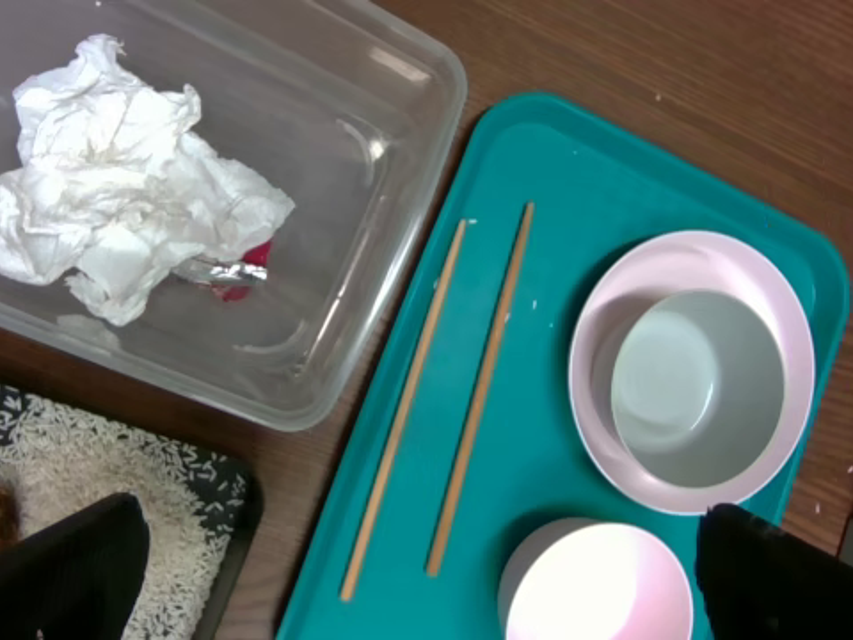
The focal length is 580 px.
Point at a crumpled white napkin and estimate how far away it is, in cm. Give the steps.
Position in the image: (123, 178)
Endpoints: (12, 278), (201, 111)
Span in the image = √((201 − 12)² + (278 − 111)²) = 252 px
Real span ≈ 11.7 cm
Depth = focal length × real span / span in the image = 580 × 11.7 / 252 = 26.9 cm
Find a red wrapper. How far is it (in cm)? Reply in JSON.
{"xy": [249, 264], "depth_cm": 29.3}
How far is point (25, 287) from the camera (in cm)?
30.4
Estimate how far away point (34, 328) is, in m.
0.23
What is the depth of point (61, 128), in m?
0.27
